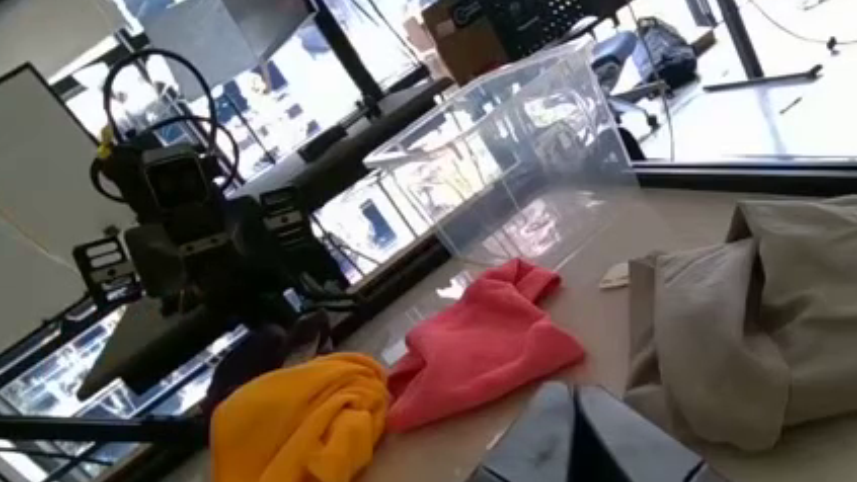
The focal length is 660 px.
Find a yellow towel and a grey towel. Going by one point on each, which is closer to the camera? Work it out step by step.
Yellow towel: at (296, 426), depth ≈ 48.7 cm
Grey towel: at (793, 325), depth ≈ 31.1 cm
Depths: 31.1 < 48.7
Closer: grey towel
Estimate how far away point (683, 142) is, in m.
3.246
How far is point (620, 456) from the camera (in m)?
0.078
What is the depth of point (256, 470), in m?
0.484
